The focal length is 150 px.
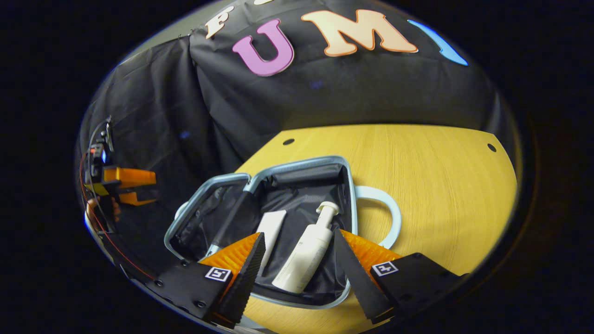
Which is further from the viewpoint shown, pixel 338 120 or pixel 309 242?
pixel 338 120

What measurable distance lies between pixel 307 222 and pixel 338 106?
1.694ft

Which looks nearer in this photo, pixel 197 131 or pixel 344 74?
pixel 344 74

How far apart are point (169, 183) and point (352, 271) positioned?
3.147 feet

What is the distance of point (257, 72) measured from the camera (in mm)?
533

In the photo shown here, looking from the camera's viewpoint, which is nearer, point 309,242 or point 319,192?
point 309,242

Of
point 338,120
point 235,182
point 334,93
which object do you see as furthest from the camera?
point 338,120

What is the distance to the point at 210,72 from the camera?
1.932ft

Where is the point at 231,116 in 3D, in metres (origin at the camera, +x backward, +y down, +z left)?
(-0.787, -0.381, 0.400)

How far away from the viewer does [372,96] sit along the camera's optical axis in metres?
0.449

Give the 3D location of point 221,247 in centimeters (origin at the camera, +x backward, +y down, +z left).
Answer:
(-21.0, 15.4, 13.5)

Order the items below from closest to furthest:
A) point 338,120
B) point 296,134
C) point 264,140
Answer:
1. point 338,120
2. point 296,134
3. point 264,140

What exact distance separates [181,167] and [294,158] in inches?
27.65

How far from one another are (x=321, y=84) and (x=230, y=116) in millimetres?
579

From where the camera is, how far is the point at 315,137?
614 mm

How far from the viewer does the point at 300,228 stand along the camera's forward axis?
27.8cm

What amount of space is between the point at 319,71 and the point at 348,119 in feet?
0.854

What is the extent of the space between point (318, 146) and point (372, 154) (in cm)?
20.6

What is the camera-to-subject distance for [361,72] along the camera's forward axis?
391 mm

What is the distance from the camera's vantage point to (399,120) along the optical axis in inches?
18.31

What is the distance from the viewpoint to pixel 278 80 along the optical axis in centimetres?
54.1

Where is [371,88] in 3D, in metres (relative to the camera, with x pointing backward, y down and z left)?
(-0.426, -0.353, -0.277)

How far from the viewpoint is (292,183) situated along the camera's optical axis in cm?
37.5
